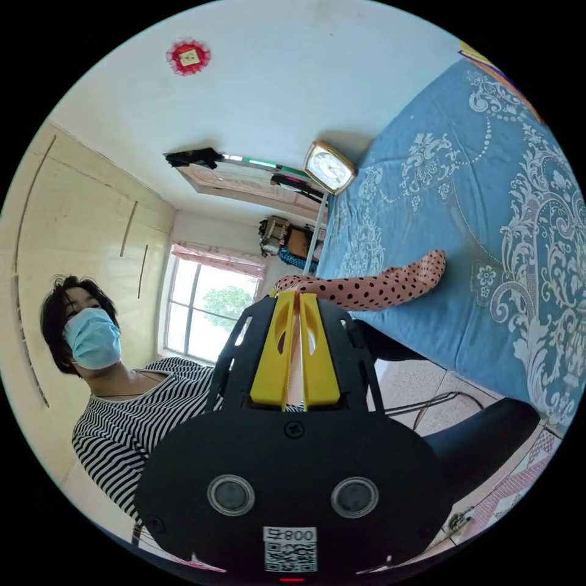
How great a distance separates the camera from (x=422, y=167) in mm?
465

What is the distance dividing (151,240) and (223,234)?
6.307 feet

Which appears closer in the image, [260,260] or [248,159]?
[248,159]

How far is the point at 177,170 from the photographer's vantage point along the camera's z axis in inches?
71.54

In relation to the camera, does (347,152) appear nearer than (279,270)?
Yes

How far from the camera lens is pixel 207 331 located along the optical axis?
470.4cm

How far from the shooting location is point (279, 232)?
325.4cm

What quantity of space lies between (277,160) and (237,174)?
709 mm

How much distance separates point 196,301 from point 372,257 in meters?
4.945

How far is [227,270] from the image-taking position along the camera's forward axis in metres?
4.153

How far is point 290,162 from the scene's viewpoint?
1.500 metres

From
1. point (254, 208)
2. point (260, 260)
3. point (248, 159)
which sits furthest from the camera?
point (260, 260)

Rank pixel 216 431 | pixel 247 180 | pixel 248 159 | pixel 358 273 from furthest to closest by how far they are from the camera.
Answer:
pixel 247 180
pixel 248 159
pixel 358 273
pixel 216 431

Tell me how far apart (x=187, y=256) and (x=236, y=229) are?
1560 millimetres

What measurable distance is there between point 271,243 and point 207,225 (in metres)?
2.170

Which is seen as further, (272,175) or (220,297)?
(220,297)

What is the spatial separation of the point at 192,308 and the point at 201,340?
1.021m

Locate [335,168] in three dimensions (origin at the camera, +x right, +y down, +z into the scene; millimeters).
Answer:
(357, -1154, 1259)

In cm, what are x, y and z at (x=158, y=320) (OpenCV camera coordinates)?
(-418.8, 69.6, 422.9)

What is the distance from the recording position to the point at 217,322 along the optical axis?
4684 mm

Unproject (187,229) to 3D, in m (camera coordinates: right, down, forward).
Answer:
(-2.953, -1.861, 3.948)

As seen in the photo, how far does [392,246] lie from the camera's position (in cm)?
65.1

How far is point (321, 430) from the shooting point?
0.045 m
